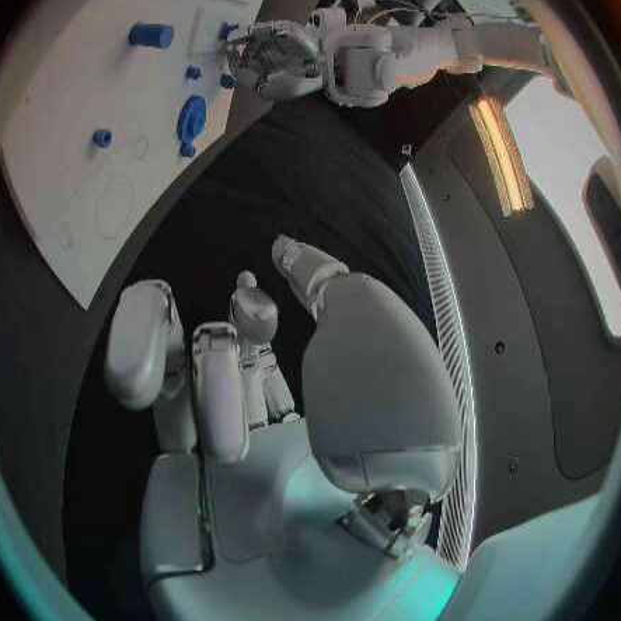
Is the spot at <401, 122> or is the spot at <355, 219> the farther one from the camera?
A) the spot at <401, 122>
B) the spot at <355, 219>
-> A) the spot at <401, 122>
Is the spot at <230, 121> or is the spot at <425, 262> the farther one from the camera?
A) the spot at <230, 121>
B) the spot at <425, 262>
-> B) the spot at <425, 262>
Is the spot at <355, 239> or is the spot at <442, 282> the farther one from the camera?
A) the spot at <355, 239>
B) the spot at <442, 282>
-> B) the spot at <442, 282>
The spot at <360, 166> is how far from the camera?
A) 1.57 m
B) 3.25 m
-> A) 1.57 m
